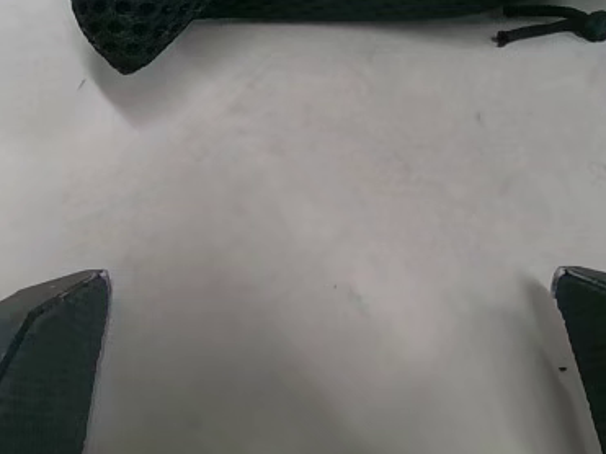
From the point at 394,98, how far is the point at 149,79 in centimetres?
5.3

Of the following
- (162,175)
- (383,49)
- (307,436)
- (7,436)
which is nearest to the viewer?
(7,436)

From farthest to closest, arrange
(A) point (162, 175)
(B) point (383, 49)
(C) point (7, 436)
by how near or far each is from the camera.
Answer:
1. (B) point (383, 49)
2. (A) point (162, 175)
3. (C) point (7, 436)

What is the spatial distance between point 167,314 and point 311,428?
3.0 cm

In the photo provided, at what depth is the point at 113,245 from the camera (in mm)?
111

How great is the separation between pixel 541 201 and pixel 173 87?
7.8cm

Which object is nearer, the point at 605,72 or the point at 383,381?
the point at 383,381

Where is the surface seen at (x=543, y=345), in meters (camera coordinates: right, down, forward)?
(0.040, 0.020, 0.110)

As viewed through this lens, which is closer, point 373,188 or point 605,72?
point 373,188

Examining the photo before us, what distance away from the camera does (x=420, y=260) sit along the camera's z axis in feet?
0.389

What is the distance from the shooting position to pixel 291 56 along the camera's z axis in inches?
5.69

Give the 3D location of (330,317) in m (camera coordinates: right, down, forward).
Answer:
(0.005, 0.015, 0.109)

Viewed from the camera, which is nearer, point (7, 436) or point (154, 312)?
point (7, 436)

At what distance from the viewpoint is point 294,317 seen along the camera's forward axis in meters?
0.108

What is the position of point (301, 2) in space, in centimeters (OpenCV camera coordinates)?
(0.0, -5.1, 14.6)

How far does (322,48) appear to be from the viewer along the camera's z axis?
0.148 metres

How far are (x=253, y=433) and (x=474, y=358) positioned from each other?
3.9 cm

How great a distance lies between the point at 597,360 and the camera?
0.294 feet

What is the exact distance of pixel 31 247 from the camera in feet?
0.355

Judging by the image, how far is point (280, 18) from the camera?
149 millimetres

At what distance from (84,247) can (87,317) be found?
0.026 meters

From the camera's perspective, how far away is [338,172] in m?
0.128

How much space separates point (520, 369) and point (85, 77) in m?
0.099
